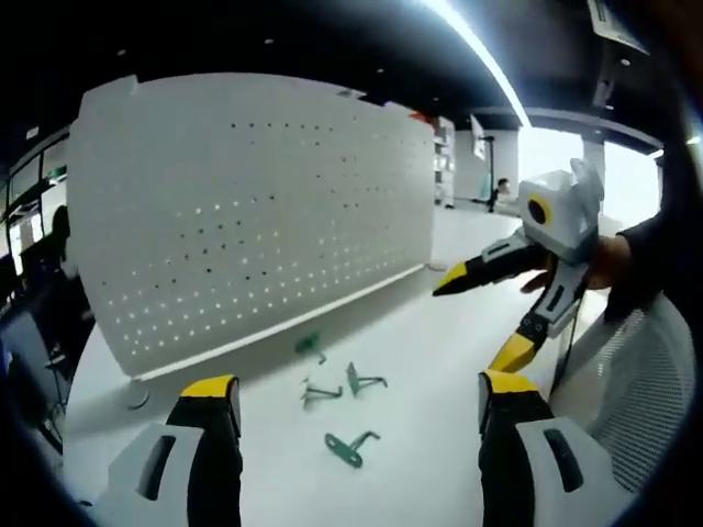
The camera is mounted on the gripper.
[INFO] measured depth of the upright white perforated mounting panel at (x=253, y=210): 28.0 centimeters.
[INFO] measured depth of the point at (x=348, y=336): 34.1 centimeters.
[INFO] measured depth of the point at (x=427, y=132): 48.0 centimeters.
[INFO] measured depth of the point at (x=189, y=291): 24.5 centimeters.
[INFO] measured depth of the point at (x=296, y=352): 30.6 centimeters.
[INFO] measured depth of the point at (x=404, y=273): 54.8 centimeters.
